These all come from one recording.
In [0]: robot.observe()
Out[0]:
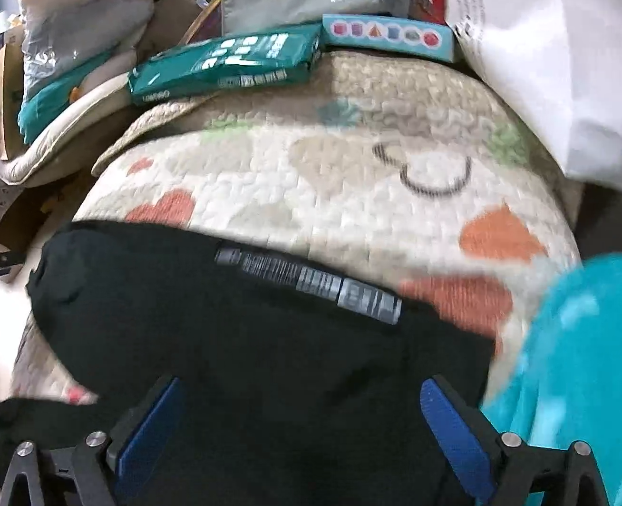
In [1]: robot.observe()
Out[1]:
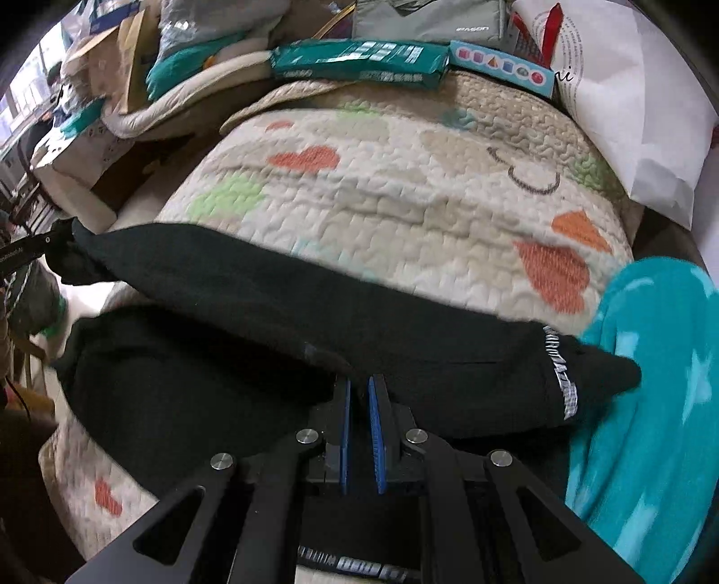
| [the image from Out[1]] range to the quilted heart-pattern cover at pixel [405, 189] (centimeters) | 26.0 |
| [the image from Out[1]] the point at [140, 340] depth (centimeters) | 15.1 |
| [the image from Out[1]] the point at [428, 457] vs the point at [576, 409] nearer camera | point at [428, 457] |
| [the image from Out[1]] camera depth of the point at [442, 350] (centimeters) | 14.2 |
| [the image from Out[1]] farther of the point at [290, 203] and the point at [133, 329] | point at [290, 203] |
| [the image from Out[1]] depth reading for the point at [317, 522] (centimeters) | 10.5 |
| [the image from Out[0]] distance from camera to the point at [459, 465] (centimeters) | 6.6 |
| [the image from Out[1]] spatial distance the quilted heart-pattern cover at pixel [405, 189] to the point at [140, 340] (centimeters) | 27.1 |
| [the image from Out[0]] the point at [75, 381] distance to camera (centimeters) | 18.4 |
